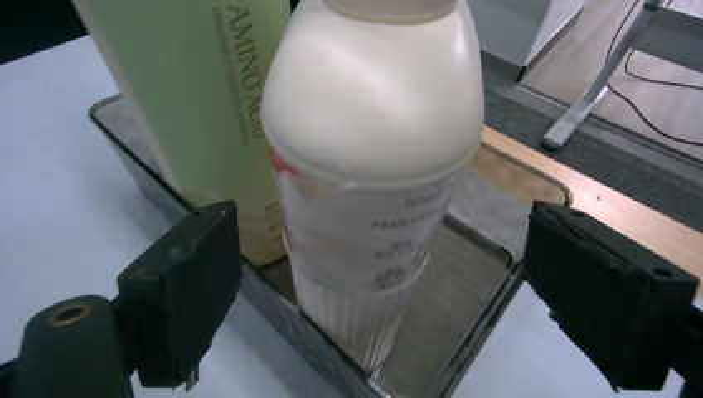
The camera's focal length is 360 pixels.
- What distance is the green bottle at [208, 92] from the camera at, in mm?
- roughly 135 millimeters
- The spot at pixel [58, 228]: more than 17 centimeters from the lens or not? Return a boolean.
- true
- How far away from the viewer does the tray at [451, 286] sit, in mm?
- roughly 243 millimeters
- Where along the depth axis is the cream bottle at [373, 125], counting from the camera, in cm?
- roughly 7.2 centimeters
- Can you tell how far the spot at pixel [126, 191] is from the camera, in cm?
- roughly 28.4 centimeters
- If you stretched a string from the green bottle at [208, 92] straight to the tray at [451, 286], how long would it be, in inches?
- roughly 7.5 inches
